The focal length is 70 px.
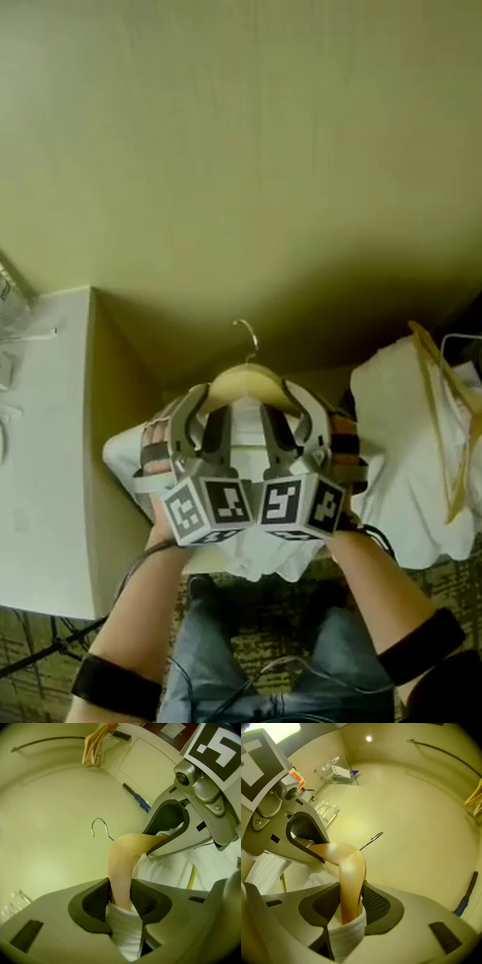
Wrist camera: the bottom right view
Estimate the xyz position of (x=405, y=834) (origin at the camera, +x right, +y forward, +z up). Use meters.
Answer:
(0.216, 0.324, 0.045)

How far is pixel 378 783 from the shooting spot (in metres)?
0.46

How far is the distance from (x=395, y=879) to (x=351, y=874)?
0.907 ft

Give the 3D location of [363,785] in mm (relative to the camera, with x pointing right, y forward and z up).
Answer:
(29, 493, 471)

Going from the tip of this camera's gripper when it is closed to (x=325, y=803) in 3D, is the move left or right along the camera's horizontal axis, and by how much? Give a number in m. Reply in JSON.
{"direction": "left", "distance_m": 0.276}

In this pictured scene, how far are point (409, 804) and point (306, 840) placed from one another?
1.667 ft

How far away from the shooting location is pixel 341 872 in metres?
0.10

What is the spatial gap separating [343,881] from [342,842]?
0.33 m

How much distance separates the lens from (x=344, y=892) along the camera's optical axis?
0.284 feet

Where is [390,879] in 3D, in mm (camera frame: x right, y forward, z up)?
(130, 291, -159)

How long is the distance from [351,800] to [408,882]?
1.980 ft

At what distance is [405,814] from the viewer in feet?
1.14

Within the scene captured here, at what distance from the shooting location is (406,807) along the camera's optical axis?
355 mm

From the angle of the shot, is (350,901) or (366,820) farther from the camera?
(366,820)

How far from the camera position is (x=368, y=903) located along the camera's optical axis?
0.08 meters

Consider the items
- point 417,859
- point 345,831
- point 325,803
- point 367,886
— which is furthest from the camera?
point 325,803

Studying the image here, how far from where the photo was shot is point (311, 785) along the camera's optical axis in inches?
22.99

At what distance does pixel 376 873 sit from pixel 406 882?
141mm

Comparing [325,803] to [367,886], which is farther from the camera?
[325,803]

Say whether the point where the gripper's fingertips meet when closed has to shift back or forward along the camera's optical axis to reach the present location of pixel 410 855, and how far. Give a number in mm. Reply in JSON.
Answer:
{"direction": "forward", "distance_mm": 191}

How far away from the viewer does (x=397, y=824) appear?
346 millimetres

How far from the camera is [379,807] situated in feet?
1.31

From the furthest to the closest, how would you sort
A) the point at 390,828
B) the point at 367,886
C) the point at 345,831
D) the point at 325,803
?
the point at 325,803, the point at 345,831, the point at 390,828, the point at 367,886

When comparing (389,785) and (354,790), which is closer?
(389,785)

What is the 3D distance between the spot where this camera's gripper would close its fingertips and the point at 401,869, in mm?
280

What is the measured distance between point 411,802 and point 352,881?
50.1 cm

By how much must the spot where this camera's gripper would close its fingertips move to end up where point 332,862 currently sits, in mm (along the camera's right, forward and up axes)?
(-24, 0, 25)
